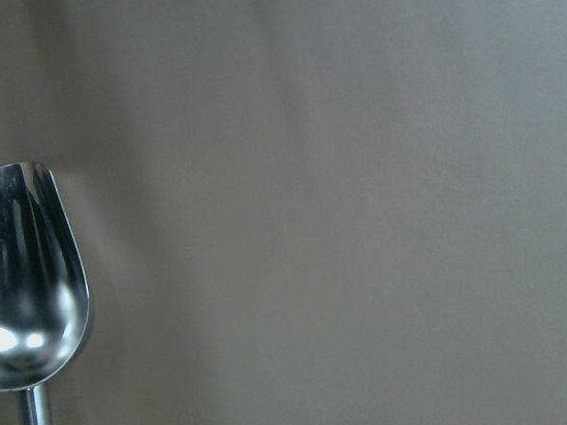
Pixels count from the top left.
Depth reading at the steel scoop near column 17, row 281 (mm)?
About 309 millimetres from the camera.

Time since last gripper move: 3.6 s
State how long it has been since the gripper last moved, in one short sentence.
The gripper last moved 3.6 s ago.

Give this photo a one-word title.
Scoop

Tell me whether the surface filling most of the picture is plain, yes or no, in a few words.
Yes, it is plain.

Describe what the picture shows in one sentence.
A shiny metal scoop lies at the left edge of a plain greyish surface, partly cut off by the frame.

